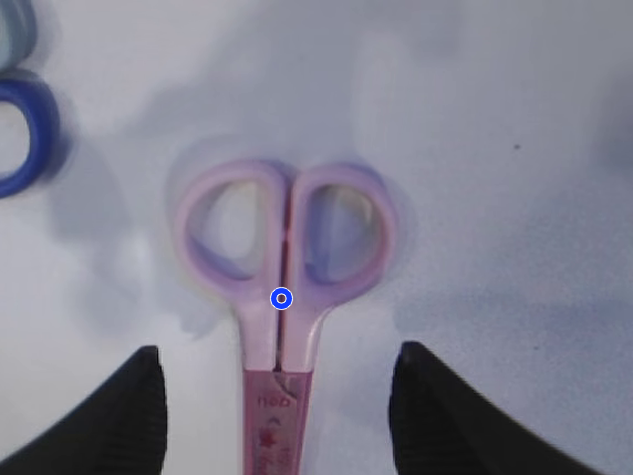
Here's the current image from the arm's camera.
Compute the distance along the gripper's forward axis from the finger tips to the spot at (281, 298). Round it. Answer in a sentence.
The axial distance from the jaws to the spot at (281, 298) is 2 cm.

